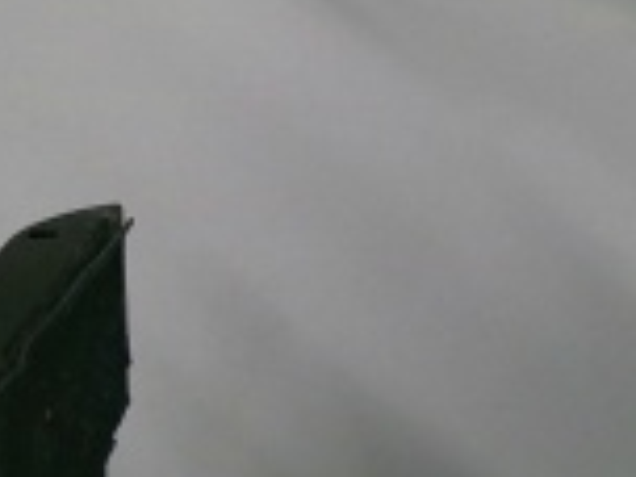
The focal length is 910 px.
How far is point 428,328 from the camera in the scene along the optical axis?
0.150 metres

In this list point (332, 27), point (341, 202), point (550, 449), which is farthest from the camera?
point (332, 27)

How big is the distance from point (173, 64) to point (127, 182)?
0.096 feet

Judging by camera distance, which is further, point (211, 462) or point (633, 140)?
point (633, 140)

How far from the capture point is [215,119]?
6.86 inches

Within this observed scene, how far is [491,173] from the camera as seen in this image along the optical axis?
0.166m

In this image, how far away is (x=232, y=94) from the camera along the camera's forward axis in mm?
177

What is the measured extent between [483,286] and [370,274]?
0.019 meters

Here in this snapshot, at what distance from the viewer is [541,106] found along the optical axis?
17.4cm

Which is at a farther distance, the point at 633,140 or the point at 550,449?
the point at 633,140

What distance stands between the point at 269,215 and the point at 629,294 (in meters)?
0.063

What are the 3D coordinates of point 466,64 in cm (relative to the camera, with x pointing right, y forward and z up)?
(3.0, 18.0, 3.5)

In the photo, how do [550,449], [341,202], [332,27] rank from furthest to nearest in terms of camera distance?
1. [332,27]
2. [341,202]
3. [550,449]

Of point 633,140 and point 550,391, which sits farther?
point 633,140

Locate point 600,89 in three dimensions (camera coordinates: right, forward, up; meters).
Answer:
(0.055, 0.176, 0.029)

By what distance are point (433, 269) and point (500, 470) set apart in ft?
0.116

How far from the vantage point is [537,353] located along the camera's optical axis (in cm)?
14.7

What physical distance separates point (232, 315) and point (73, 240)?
0.066 metres

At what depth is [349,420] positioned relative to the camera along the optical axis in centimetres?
14.2

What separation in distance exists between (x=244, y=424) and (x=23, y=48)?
94 millimetres

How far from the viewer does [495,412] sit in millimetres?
142

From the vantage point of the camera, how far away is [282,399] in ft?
0.473

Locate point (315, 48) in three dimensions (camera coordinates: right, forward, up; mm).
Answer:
(0, 183, 39)
